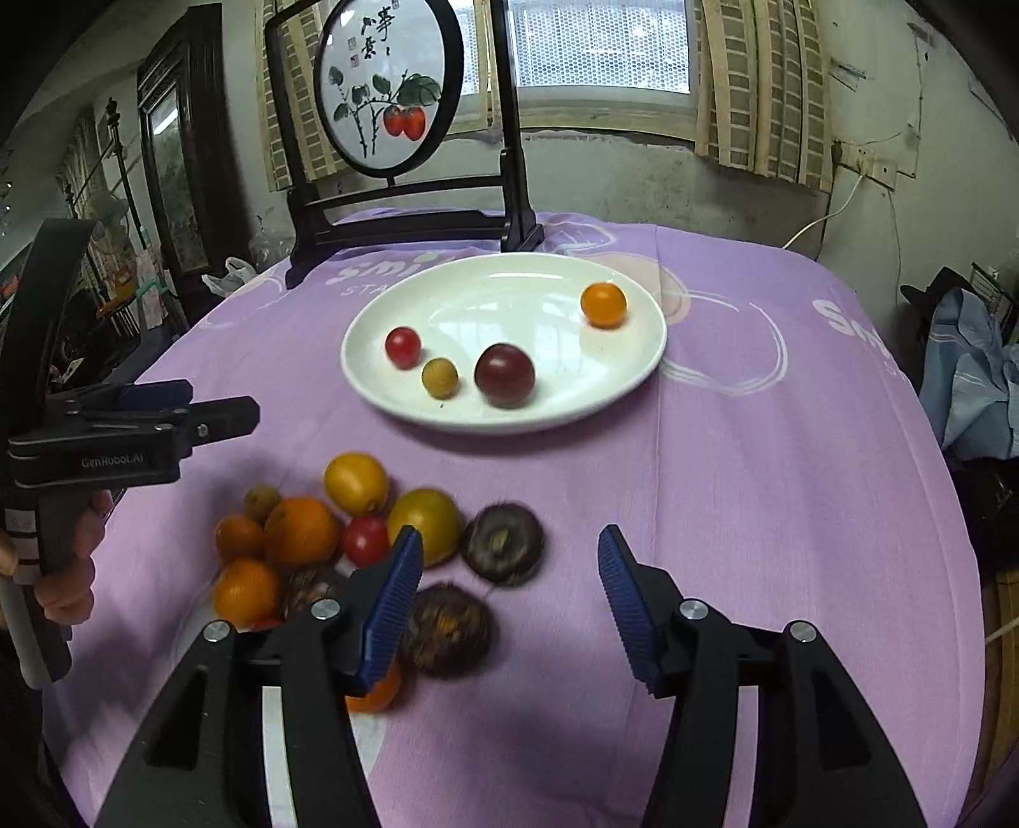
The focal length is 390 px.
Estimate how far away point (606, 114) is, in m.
0.725
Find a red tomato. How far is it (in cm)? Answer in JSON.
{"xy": [403, 347], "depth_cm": 28.7}
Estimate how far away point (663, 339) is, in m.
0.258
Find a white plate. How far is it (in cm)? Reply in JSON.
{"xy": [579, 372], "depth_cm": 28.3}
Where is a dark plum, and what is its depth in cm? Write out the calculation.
Pixel: (504, 374)
Endpoints: (497, 406), (512, 345)
Size in pixels = √((512 − 497)² + (406 − 345)²) = 63 px
Real size ≈ 4.0 cm
Depth = focal length × real size / size in pixels = 390 × 4.0 / 63 = 24.8 cm
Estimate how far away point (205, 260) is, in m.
1.136
